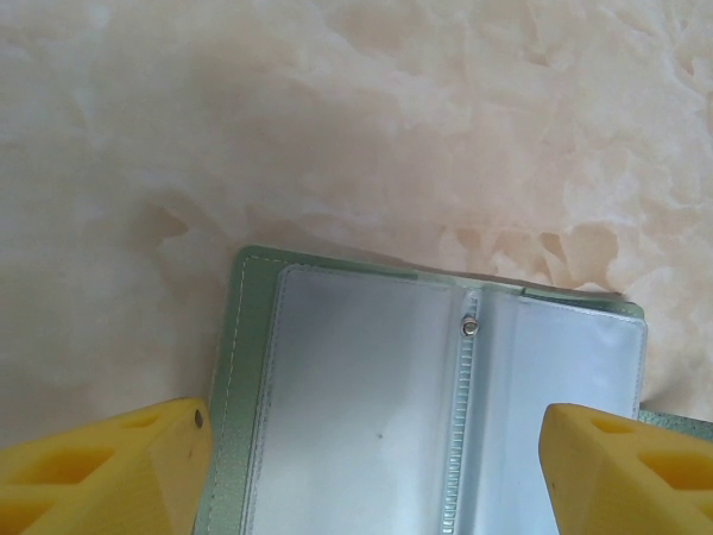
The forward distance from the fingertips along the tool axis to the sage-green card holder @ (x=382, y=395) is 3.9 cm.
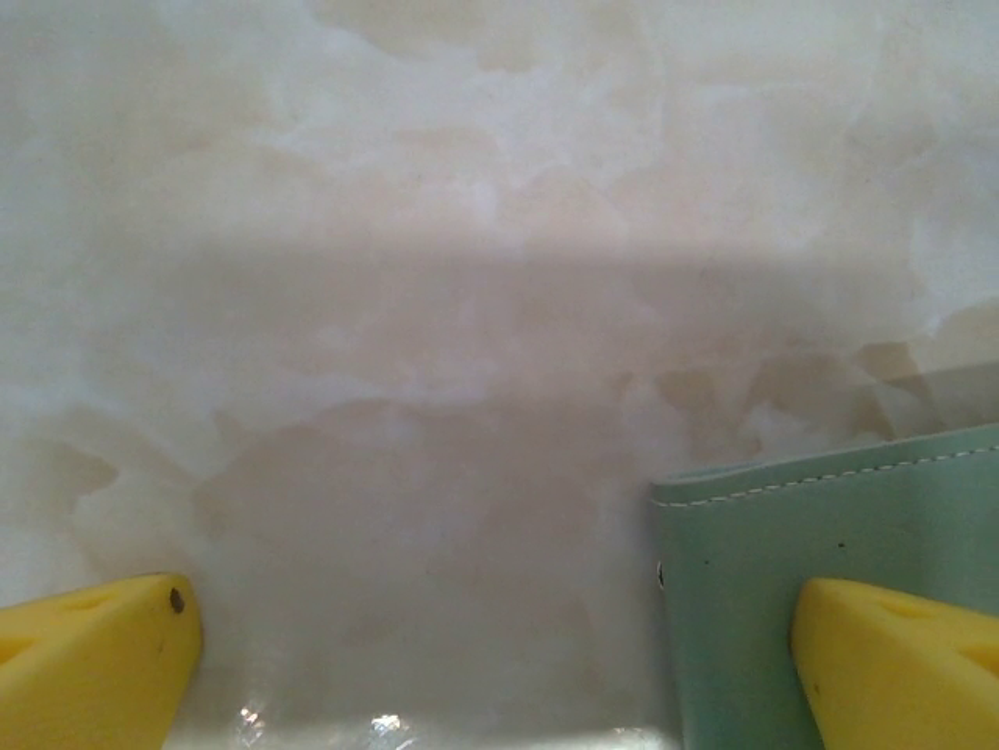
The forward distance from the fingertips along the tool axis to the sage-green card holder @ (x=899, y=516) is 0.5 cm.
